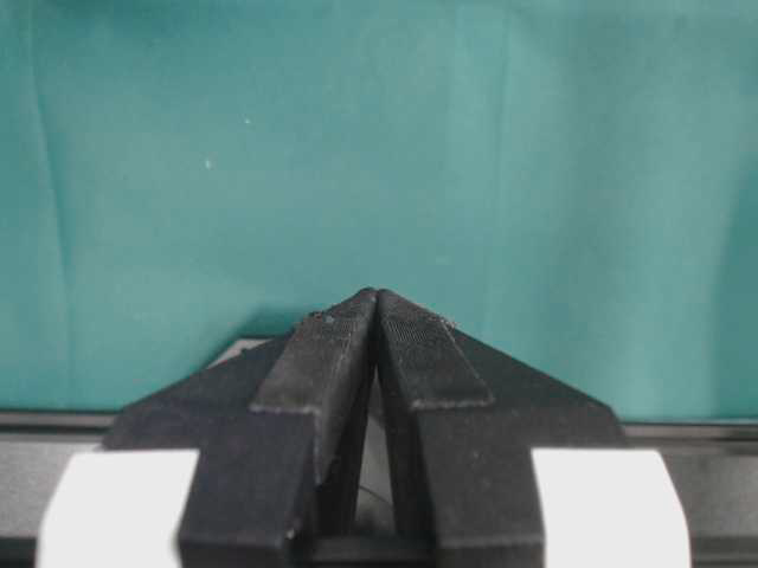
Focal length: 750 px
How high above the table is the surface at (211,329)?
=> 0 mm.
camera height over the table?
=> 403 mm.
